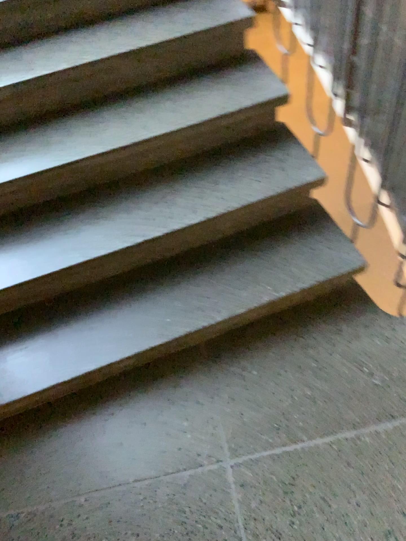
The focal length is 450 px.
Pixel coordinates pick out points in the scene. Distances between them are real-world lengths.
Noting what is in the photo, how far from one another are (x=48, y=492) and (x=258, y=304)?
84cm

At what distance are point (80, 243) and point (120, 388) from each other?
1.64 feet

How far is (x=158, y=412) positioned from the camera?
1419mm

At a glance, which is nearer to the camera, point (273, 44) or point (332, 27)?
point (332, 27)

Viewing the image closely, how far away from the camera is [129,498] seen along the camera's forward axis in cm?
128

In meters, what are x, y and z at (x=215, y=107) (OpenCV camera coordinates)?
(0.05, -0.56, 1.62)

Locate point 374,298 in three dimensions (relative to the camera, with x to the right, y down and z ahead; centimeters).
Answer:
(59, 11, 154)

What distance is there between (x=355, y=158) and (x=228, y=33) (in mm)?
684

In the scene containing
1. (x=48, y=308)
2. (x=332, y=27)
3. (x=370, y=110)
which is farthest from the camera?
(x=370, y=110)

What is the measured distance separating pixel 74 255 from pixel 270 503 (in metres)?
0.94

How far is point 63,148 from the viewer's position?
1584 mm

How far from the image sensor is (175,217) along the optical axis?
1522 millimetres

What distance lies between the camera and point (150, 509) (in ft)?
4.13

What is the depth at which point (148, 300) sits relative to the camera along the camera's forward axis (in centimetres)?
152

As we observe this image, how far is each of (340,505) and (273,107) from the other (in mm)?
1277

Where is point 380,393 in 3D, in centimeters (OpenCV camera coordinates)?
(54, 39, 137)

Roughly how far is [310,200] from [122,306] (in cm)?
77

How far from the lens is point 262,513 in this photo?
3.99 ft

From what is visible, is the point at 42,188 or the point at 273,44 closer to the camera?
the point at 42,188

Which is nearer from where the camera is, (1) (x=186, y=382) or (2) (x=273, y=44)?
(1) (x=186, y=382)

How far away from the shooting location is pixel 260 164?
164cm

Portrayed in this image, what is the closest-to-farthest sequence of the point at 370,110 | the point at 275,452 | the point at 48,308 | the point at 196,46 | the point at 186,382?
1. the point at 275,452
2. the point at 186,382
3. the point at 48,308
4. the point at 196,46
5. the point at 370,110

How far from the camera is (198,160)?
5.57 ft
